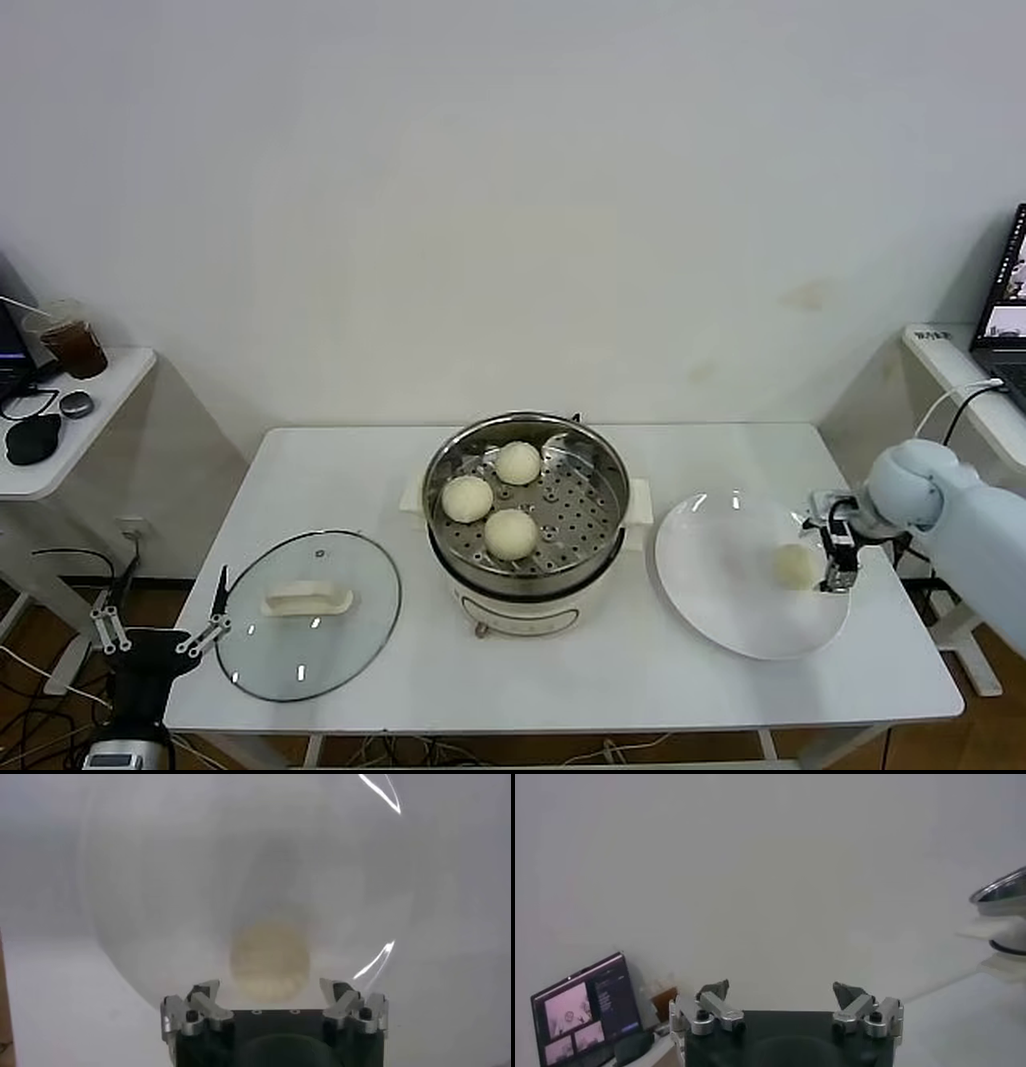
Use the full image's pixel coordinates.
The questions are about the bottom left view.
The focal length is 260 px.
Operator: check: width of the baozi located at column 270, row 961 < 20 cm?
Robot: yep
